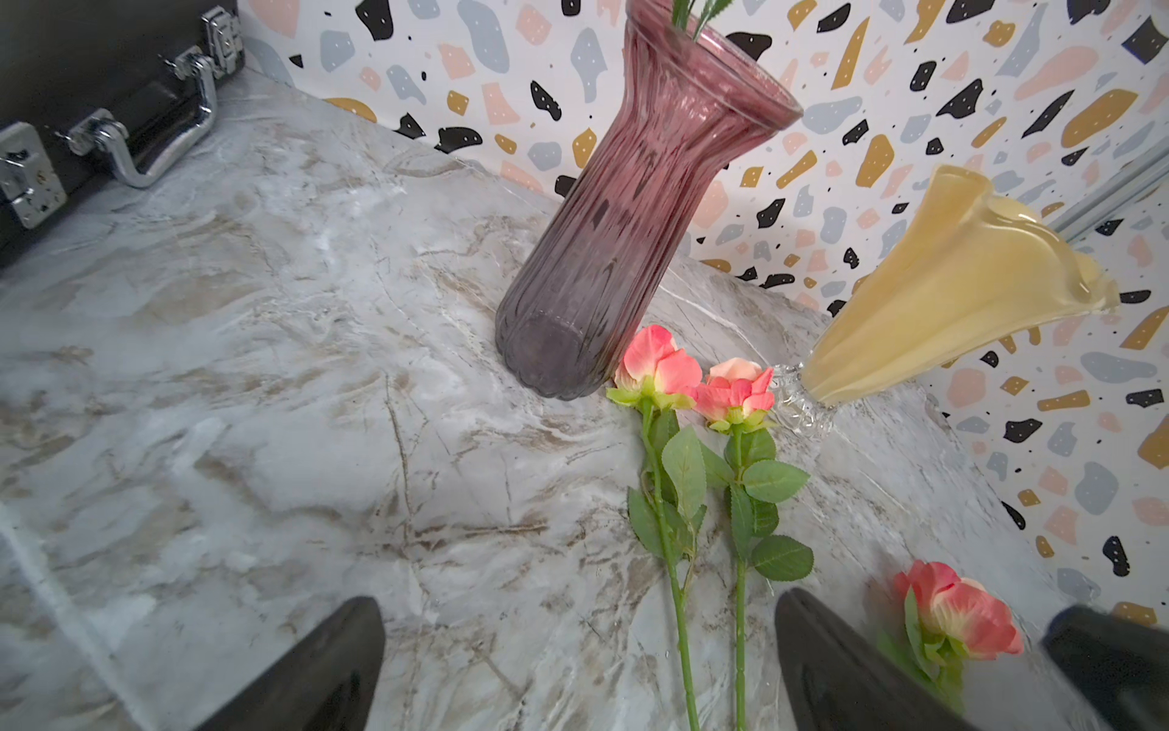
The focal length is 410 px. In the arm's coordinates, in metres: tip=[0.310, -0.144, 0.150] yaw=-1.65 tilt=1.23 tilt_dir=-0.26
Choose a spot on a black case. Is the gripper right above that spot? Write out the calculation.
Black case: at (87, 54)
Where the gripper would land: (446, 689)
Gap right in the picture ~ -0.264 m
Gap up in the picture ~ 0.256 m
Picture right, in the arm's axes = (cos(yaw), sin(yaw)) = (cos(-1.65), sin(-1.65)) = (-0.079, -0.997)
Picture up, in the arm's axes = (-sin(yaw), cos(yaw)) = (0.997, -0.079)
Move = gap right * picture right + gap up * picture up = -0.264 * (-0.079, -0.997) + 0.256 * (0.997, -0.079) = (0.276, 0.243) m
New position = tip + move = (0.310, -0.144) + (0.276, 0.243) = (0.586, 0.099) m
Length of the move = sqrt(0.276**2 + 0.243**2) = 0.368 m
Lined up (within 0.02 m)? 0.368 >= 0.02, so no
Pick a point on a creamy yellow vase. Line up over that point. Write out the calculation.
Creamy yellow vase: at (980, 275)
Where the gripper would land: (446, 689)
Gap right in the picture ~ 0.291 m
Gap up in the picture ~ 0.219 m
Picture right, in the arm's axes = (cos(yaw), sin(yaw)) = (cos(-1.65), sin(-1.65)) = (-0.079, -0.997)
Picture up, in the arm's axes = (-sin(yaw), cos(yaw)) = (0.997, -0.079)
Move = gap right * picture right + gap up * picture up = 0.291 * (-0.079, -0.997) + 0.219 * (0.997, -0.079) = (0.195, -0.307) m
New position = tip + move = (0.310, -0.144) + (0.195, -0.307) = (0.505, -0.451) m
Length of the move = sqrt(0.195**2 + (-0.307)**2) = 0.364 m
Lined up already (within 0.02 m)? 0.364 >= 0.02, so no
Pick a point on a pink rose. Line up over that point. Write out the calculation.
Pink rose: at (959, 613)
Where the gripper would land: (446, 689)
Gap right in the picture ~ 0.379 m
Gap up in the picture ~ 0.056 m
Picture right, in the arm's axes = (cos(yaw), sin(yaw)) = (cos(-1.65), sin(-1.65)) = (-0.079, -0.997)
Picture up, in the arm's axes = (-sin(yaw), cos(yaw)) = (0.997, -0.079)
Move = gap right * picture right + gap up * picture up = 0.379 * (-0.079, -0.997) + 0.056 * (0.997, -0.079) = (0.026, -0.382) m
New position = tip + move = (0.310, -0.144) + (0.026, -0.382) = (0.336, -0.526) m
Length of the move = sqrt(0.026**2 + (-0.382)**2) = 0.383 m
Lined up already (within 0.02 m)? 0.383 >= 0.02, so no
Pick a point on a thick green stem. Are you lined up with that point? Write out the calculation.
Thick green stem: at (647, 404)
Where the gripper would land: (446, 689)
Gap right in the picture ~ 0.119 m
Gap up in the picture ~ 0.178 m
Picture right, in the arm's axes = (cos(yaw), sin(yaw)) = (cos(-1.65), sin(-1.65)) = (-0.079, -0.997)
Picture up, in the arm's axes = (-sin(yaw), cos(yaw)) = (0.997, -0.079)
Move = gap right * picture right + gap up * picture up = 0.119 * (-0.079, -0.997) + 0.178 * (0.997, -0.079) = (0.168, -0.133) m
New position = tip + move = (0.310, -0.144) + (0.168, -0.133) = (0.478, -0.277) m
Length of the move = sqrt(0.168**2 + (-0.133)**2) = 0.214 m
Lined up (within 0.02 m)? 0.214 >= 0.02, so no
